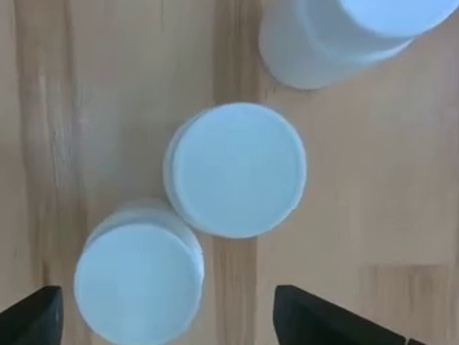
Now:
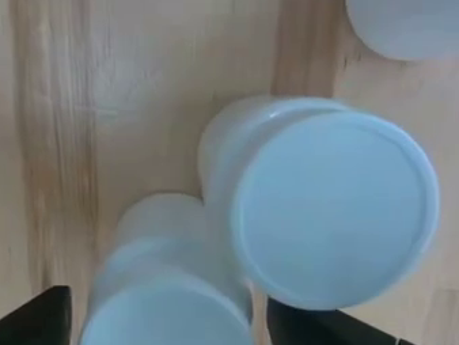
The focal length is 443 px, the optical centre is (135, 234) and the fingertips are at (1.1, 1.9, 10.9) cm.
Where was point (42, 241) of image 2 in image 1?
[42, 246]
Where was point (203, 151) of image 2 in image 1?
[163, 160]
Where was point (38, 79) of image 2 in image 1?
[38, 114]
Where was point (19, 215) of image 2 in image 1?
[23, 225]
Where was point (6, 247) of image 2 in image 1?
[12, 254]
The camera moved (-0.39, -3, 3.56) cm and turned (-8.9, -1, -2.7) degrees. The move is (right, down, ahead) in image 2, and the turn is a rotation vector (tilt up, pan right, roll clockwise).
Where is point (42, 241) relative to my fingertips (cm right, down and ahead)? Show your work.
Same point in image 1: (42, 246)
Lens distortion: small
Corrected for the turn = (42, 246) rotated by (8.9, 1, 2.7) degrees = (50, 173)
Parallax in y = 173 - 241 = -68 px
Pixels from centre = 173 - 234 = -61 px
Depth = (focal length * move down - pixels from centre * move ahead) / parallax = (443 * (-3) - (-61) * 3.56) / (-68) = (-1329 - (-217.16)) / (-68) = -1111.84 / (-68) = 16.4 cm
Right of the camera = (x - centre x) * depth / focal length = (42 - 135) * 16.4 / 443 = -3.4 cm
Down from the camera = (y - centre y) * depth / focal length = (241 - 234) * 16.4 / 443 = 0.3 cm
Offset = (right, down, depth) - fingertips = (-3.4, 0.3, 16.4) - (1.1, 1.9, 10.9) = (-4.5, -1.6, 5.5) cm
If I closed now, would that point be between the fingertips? no
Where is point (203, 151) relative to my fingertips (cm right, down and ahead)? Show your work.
Same point in image 1: (163, 160)
Lens distortion: small
Corrected for the turn = (163, 160) rotated by (8.9, 1, 2.7) degrees = (177, 88)
Parallax in y = 88 - 151 = -63 px
Pixels from centre = 88 - 234 = -146 px
Depth = (focal length * move down - pixels from centre * move ahead) / parallax = (443 * (-3) - (-146) * 3.56) / (-63) = (-1329 - (-519.76)) / (-63) = -809.24 / (-63) = 12.8 cm
Right of the camera = (x - centre x) * depth / focal length = (203 - 135) * 12.8 / 443 = 2.0 cm
Down from the camera = (y - centre y) * depth / focal length = (151 - 234) * 12.8 / 443 = -2.4 cm
Offset = (right, down, depth) - fingertips = (2.0, -2.4, 12.8) - (1.1, 1.9, 10.9) = (0.9, -4.3, 1.9) cm
If I closed now, would that point be between the fingertips? no
